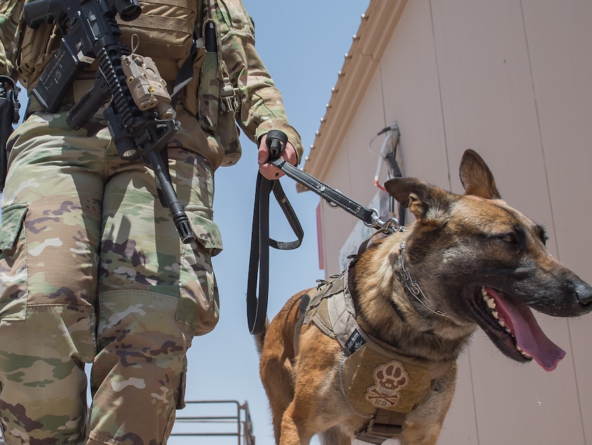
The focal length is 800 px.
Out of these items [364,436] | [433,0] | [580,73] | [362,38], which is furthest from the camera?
[362,38]

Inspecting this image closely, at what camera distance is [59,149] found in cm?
269

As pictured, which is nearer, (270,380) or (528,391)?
(270,380)

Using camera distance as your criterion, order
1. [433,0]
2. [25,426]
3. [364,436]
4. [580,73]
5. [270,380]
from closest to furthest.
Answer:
1. [25,426]
2. [364,436]
3. [270,380]
4. [580,73]
5. [433,0]

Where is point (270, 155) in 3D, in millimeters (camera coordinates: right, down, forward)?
(-98, -237, 2876)

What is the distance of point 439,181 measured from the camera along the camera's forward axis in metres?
6.03

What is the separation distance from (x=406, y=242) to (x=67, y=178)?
3.94 ft

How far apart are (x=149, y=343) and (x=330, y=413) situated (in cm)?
76

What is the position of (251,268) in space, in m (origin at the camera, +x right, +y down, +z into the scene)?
(-0.19, 0.19, 3.30)

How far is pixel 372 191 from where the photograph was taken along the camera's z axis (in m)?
7.69

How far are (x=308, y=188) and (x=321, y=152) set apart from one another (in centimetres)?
663

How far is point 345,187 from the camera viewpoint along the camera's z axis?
8630mm

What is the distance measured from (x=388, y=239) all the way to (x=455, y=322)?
50 centimetres

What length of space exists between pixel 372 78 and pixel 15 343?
608 centimetres

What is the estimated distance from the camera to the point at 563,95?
14.9ft

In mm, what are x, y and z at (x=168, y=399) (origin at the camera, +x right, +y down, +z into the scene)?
(-403, 556, 2489)

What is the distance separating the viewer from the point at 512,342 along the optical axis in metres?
2.59

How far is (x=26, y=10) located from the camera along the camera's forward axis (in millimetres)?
3011

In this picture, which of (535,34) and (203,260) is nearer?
(203,260)

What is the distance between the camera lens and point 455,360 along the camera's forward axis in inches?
113

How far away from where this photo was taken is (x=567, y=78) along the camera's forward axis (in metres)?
4.50

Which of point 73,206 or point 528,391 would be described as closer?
point 73,206

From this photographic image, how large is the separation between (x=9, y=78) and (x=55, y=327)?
43.6 inches
